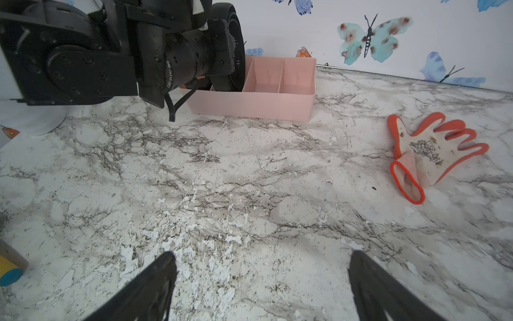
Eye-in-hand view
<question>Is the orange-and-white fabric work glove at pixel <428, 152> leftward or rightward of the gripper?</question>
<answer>Right.</answer>
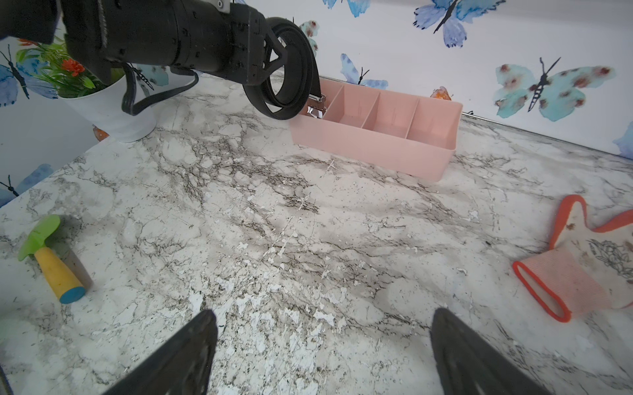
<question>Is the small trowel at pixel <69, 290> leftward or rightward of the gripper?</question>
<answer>Left.</answer>
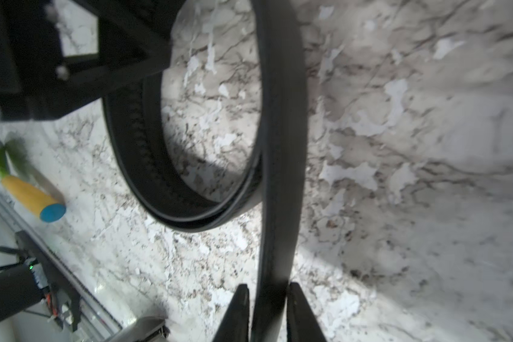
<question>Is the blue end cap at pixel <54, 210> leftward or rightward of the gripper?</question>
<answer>Left.</answer>
